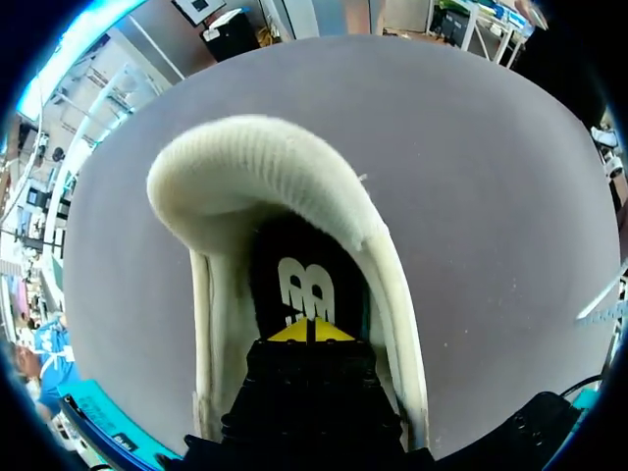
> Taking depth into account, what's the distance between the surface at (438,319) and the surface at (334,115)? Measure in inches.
7.4 inches
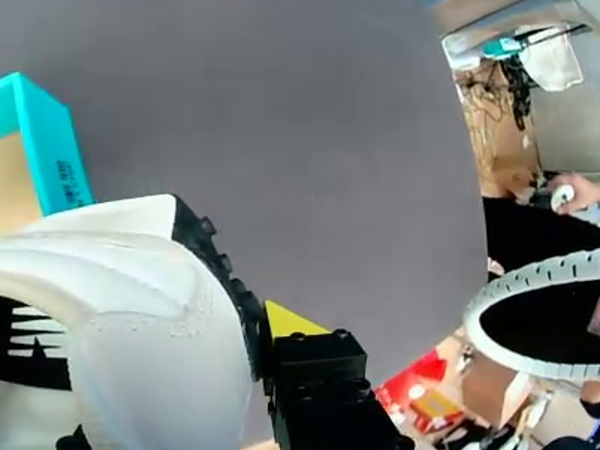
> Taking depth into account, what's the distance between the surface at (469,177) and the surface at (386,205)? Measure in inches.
8.8 inches
